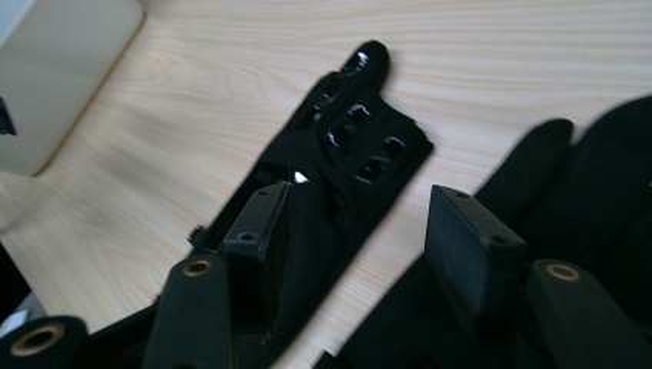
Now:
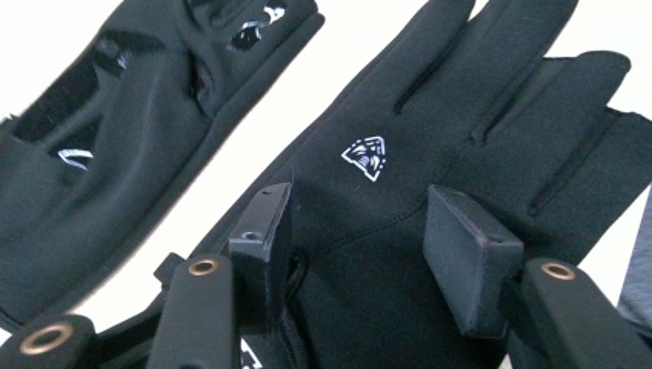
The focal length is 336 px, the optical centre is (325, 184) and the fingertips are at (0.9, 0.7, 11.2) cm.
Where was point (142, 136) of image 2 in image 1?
[295, 251]
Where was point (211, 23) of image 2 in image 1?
[342, 159]
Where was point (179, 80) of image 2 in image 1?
[320, 205]
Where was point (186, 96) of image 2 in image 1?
[326, 218]
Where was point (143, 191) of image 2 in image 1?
[299, 298]
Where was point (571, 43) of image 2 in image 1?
out of view
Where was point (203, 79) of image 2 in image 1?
[338, 204]
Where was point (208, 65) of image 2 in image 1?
[341, 193]
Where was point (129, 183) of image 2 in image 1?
[289, 291]
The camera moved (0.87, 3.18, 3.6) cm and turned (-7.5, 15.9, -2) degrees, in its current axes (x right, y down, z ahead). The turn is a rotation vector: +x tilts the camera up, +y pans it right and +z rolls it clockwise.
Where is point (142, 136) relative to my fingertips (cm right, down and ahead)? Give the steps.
Same point in image 1: (295, 251)
Lens distortion: small
Without the rotation = (295, 251) rotated by (7.5, -15.9, 2) degrees = (196, 206)
Disparity in y = 206 - 136 = 70 px
Pixels from centre = 206 - 184 = 22 px
Depth = (focal length · move down - pixels from centre · move ahead) / disparity = (336 · 3.18 - 22 · 3.6) / 70 = (1068.48 - 79.2) / 70 = 989.28 / 70 = 14.1 cm
Right of the camera = (x - centre x) · depth / focal length = (142 - 325) · 14.1 / 336 = -7.7 cm
Down from the camera = (y - centre y) · depth / focal length = (136 - 184) · 14.1 / 336 = -2.0 cm
Offset = (right, down, depth) - fingertips = (-7.7, -2.0, 14.1) - (0.9, 0.7, 11.2) = (-8.6, -2.7, 2.9) cm
Would closing now pinch that exact spot? no
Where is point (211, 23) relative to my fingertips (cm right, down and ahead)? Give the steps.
Same point in image 1: (342, 159)
Lens distortion: small
Without the rotation = (342, 159) rotated by (7.5, -15.9, 2) degrees = (248, 112)
Disparity in y = 112 - 23 = 89 px
Pixels from centre = 112 - 184 = -72 px
Depth = (focal length · move down - pixels from centre · move ahead) / disparity = (336 · 3.18 - (-72) · 3.6) / 89 = (1068.48 - (-259.2)) / 89 = 1327.68 / 89 = 14.9 cm
Right of the camera = (x - centre x) · depth / focal length = (211 - 325) · 14.9 / 336 = -5.1 cm
Down from the camera = (y - centre y) · depth / focal length = (23 - 184) · 14.9 / 336 = -7.1 cm
Offset = (right, down, depth) - fingertips = (-5.1, -7.1, 14.9) - (0.9, 0.7, 11.2) = (-6.0, -7.8, 3.7) cm
Would closing now pinch that exact spot? no
